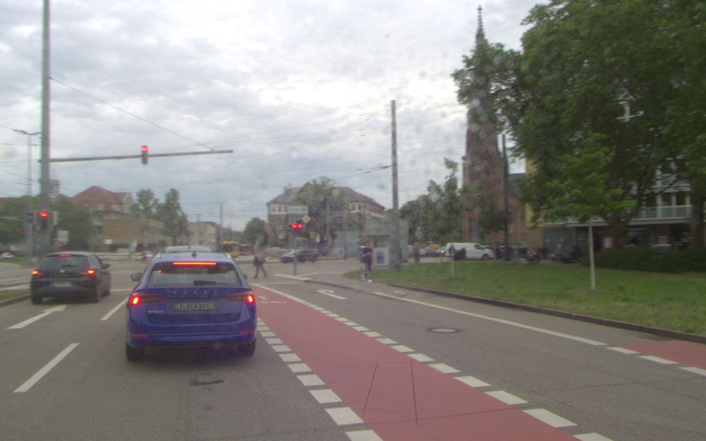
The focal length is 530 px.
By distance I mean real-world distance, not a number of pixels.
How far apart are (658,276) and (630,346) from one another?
19771mm

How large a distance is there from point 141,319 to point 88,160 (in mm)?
20097

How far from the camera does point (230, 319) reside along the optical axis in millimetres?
6712

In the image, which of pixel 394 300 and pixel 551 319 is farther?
pixel 394 300

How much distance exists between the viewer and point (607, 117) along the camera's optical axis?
32761 mm

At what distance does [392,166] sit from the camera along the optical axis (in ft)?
109

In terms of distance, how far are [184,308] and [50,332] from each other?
14.4 ft

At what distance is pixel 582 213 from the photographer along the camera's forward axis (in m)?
16.3

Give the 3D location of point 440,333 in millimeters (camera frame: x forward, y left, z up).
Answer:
(9618, -1581, -1968)

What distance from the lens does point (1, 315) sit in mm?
11822

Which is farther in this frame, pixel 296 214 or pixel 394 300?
pixel 296 214

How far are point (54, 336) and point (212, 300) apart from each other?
13.8 ft

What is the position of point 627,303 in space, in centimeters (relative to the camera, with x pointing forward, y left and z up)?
(1433, -731, -213)

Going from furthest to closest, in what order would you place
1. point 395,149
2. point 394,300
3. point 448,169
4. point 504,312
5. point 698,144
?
point 395,149 → point 448,169 → point 698,144 → point 394,300 → point 504,312

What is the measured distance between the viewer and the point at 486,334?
9.59m

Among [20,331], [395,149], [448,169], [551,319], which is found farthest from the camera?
[395,149]

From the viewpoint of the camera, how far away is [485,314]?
12.7m

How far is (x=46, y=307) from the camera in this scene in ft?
44.1

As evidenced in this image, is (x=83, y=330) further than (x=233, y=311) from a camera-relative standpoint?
Yes

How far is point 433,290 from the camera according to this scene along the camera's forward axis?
18.7m

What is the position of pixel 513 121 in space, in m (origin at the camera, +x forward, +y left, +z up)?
(36.80, -10.97, 6.50)

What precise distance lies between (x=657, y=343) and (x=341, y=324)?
18.4 ft

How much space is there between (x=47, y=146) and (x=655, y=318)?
23.4 metres
